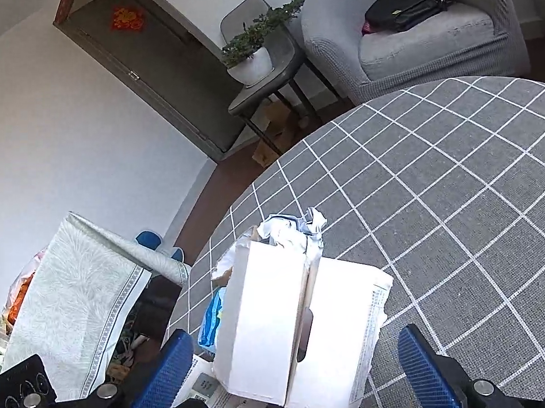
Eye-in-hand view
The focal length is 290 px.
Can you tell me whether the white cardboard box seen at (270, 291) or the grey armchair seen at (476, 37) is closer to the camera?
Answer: white cardboard box
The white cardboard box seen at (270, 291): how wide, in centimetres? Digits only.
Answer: 7.7
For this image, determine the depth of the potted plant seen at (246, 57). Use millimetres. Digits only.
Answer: 1095
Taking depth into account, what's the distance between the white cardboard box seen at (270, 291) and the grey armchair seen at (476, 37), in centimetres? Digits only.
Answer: 97.3
